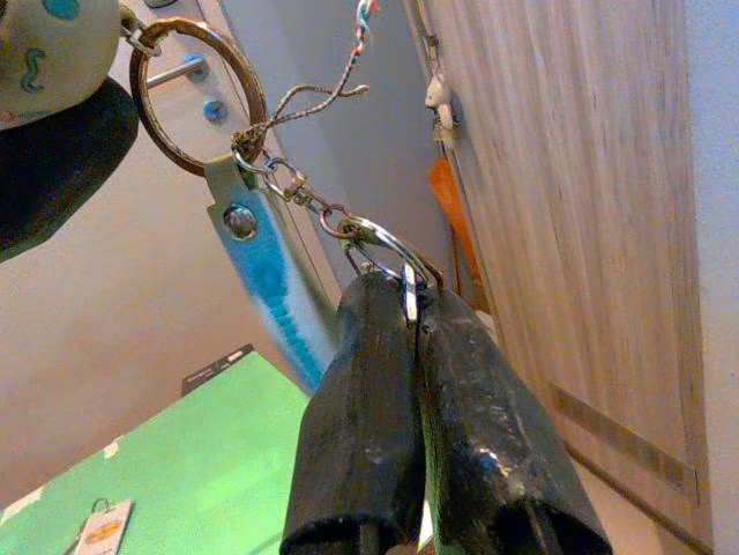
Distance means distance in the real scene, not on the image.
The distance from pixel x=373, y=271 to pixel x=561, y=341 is 775mm.
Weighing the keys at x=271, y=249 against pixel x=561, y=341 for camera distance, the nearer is the keys at x=271, y=249.
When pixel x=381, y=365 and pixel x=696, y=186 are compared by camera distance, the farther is pixel x=696, y=186.
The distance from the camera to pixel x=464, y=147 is 783mm.
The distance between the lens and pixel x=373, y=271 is 95mm.
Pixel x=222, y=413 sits 642mm from the camera.
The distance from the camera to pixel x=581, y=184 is 591mm.
